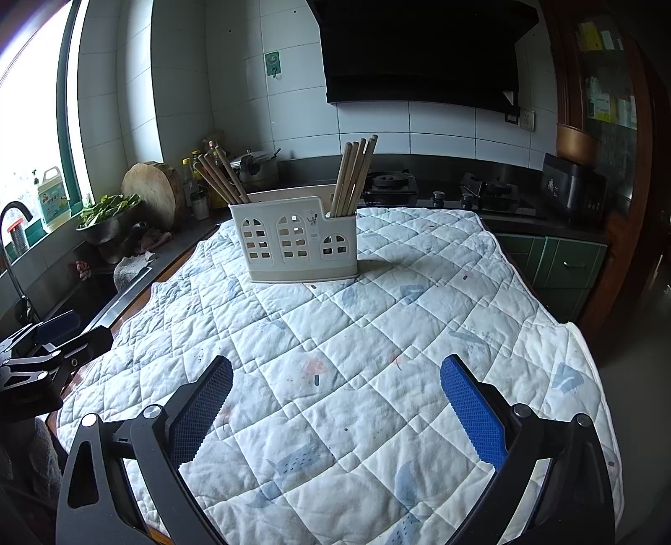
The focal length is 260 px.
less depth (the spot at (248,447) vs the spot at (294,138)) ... The spot at (248,447).
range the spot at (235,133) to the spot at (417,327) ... 129 centimeters.
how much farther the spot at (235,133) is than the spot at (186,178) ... 22 centimeters.
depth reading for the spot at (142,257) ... 66 centimeters.
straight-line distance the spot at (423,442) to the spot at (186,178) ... 113 centimeters.
